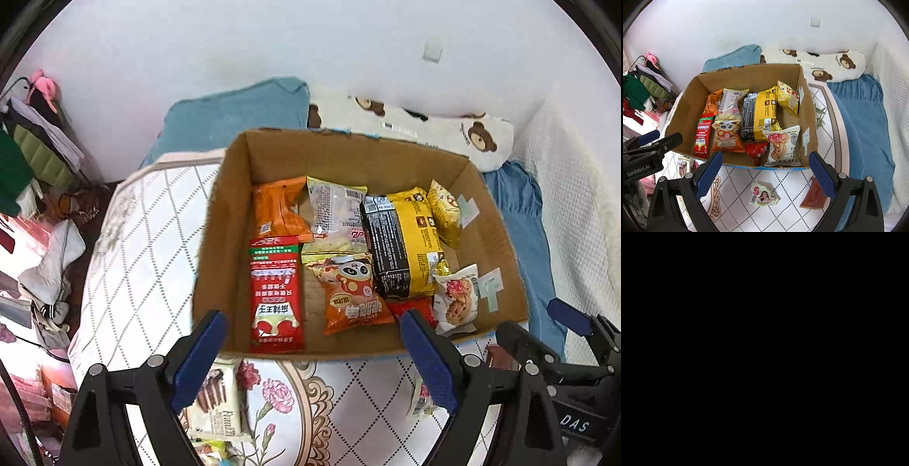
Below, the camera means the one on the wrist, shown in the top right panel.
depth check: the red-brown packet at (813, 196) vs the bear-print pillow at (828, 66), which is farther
The bear-print pillow.
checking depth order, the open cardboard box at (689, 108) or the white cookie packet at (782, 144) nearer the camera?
The white cookie packet.
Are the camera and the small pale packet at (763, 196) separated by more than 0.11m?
Yep.
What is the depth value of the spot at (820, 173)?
~0.080m.
